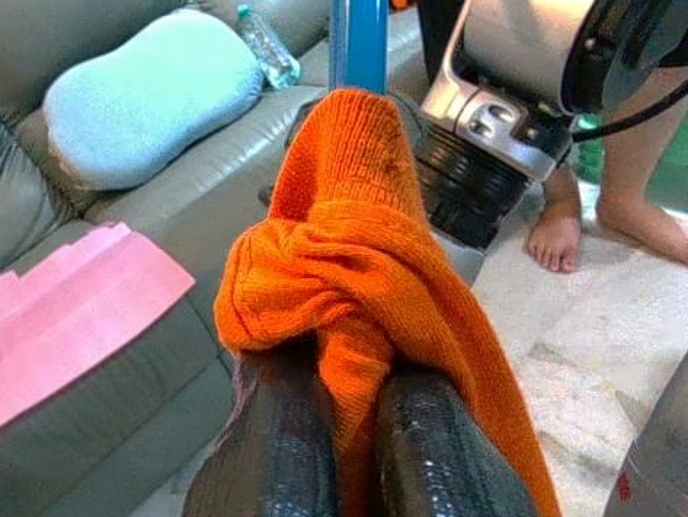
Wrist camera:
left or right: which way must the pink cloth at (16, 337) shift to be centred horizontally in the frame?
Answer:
right
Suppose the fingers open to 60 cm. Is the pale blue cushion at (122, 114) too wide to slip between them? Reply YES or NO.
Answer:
NO
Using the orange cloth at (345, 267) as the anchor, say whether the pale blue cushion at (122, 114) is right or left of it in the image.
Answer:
left
